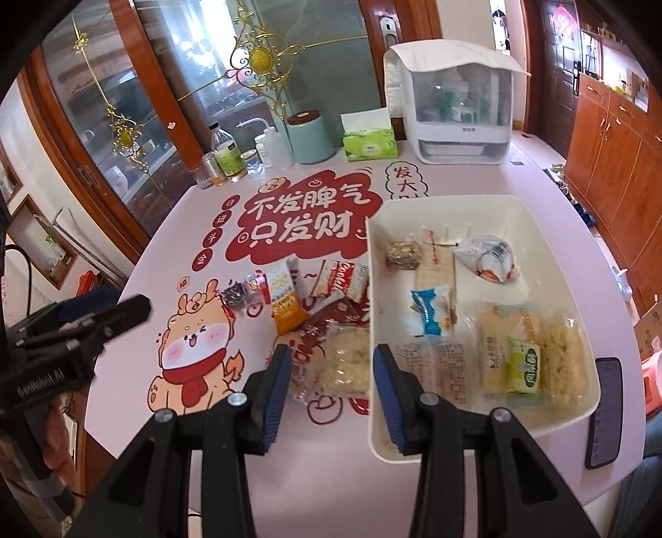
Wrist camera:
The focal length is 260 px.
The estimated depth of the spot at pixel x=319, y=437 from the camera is 26 centimetres.
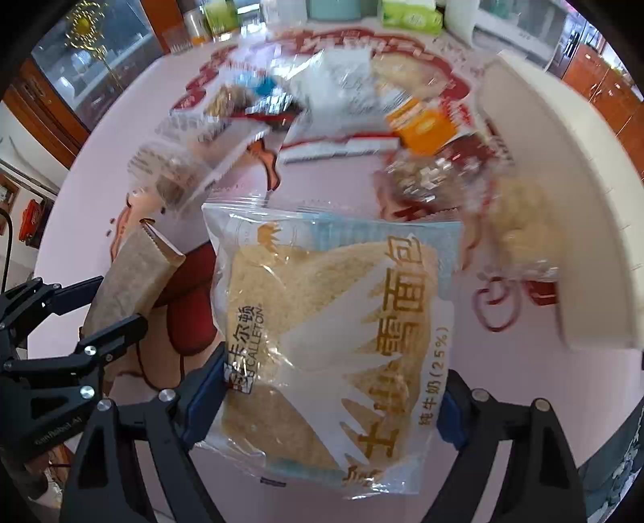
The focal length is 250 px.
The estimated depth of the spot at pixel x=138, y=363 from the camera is 14 centimetres.
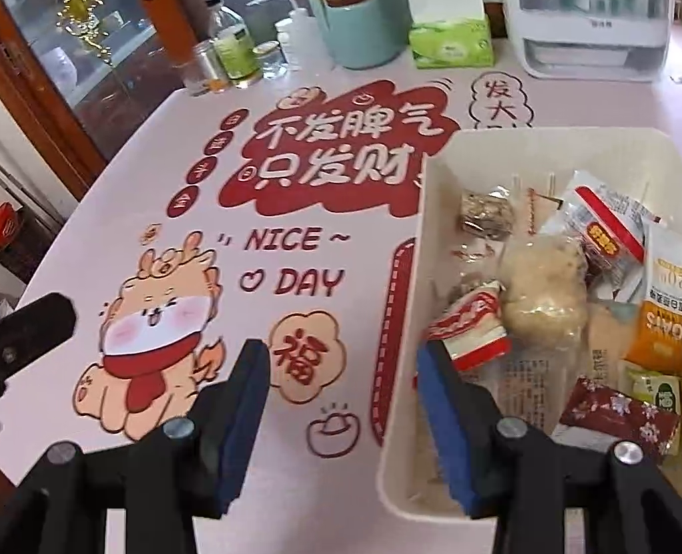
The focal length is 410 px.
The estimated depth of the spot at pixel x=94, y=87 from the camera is 104 centimetres.
